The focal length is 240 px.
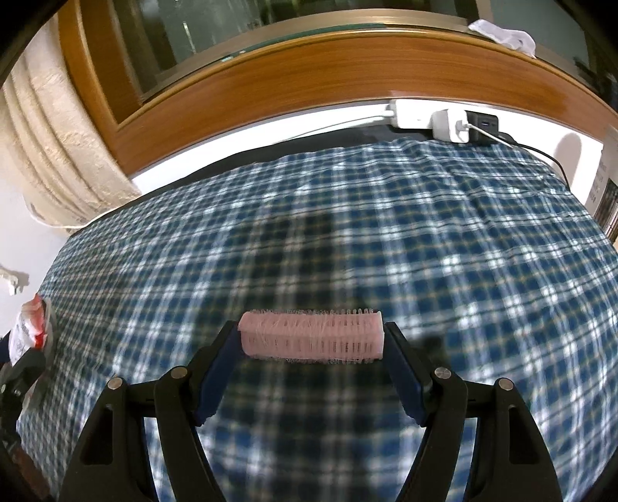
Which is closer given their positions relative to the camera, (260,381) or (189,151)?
(260,381)

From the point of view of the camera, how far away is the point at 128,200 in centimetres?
41.8

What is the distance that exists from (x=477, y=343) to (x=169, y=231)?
32.3 centimetres

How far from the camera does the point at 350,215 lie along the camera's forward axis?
0.645 ft

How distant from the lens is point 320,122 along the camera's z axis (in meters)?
0.311

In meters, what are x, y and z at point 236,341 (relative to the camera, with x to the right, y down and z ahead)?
(-0.035, 0.038, 0.105)

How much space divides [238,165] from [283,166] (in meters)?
0.085

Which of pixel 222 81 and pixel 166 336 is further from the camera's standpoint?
pixel 222 81

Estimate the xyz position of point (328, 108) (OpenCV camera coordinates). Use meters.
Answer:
(0.027, -0.223, 0.295)

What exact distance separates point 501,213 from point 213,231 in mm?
280

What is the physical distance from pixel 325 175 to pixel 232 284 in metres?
0.153

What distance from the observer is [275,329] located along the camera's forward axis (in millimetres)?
109

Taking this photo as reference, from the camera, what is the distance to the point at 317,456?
0.287ft

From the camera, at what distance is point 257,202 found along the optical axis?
24.6 cm

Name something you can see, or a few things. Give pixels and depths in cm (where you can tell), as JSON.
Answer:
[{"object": "power strip", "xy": [444, 118], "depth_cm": 22.0}, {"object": "pink hair roller", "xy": [312, 340], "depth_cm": 10.5}, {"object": "black cable", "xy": [557, 165]}]

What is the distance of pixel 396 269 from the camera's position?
0.494ft

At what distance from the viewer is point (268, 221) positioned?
21.9 cm

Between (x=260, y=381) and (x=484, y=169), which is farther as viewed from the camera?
(x=484, y=169)
